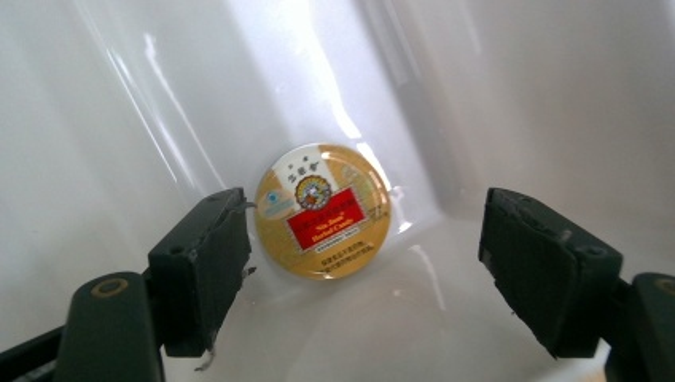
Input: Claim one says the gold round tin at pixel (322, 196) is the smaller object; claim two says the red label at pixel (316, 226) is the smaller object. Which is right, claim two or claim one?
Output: Claim two
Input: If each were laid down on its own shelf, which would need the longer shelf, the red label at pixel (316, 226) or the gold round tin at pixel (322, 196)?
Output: The gold round tin
